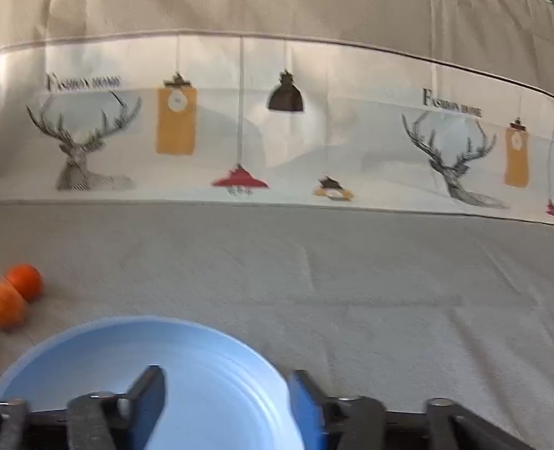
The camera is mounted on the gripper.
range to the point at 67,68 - 0.568 meters.
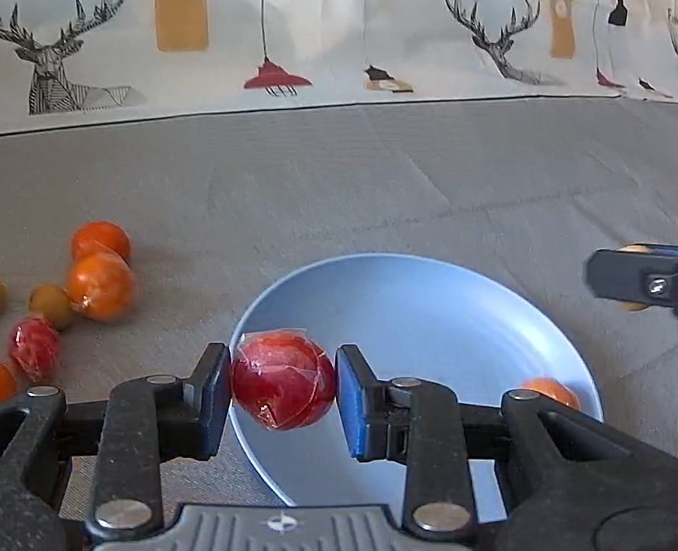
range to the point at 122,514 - 0.061 meters.
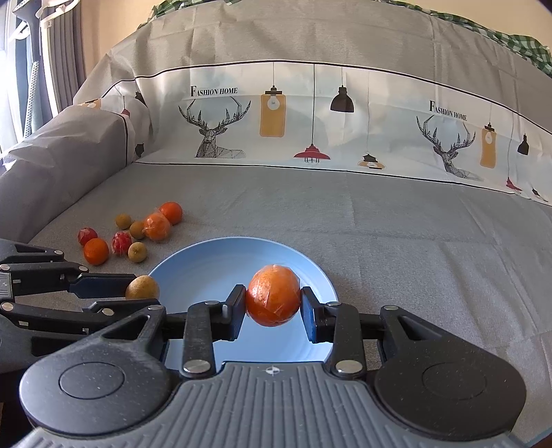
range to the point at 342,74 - 0.516 meters.
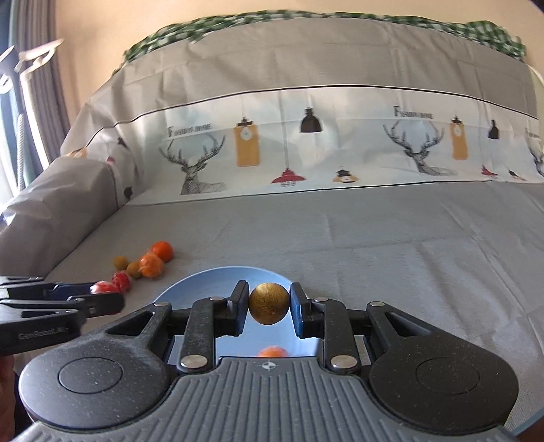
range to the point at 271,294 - 0.125 meters.
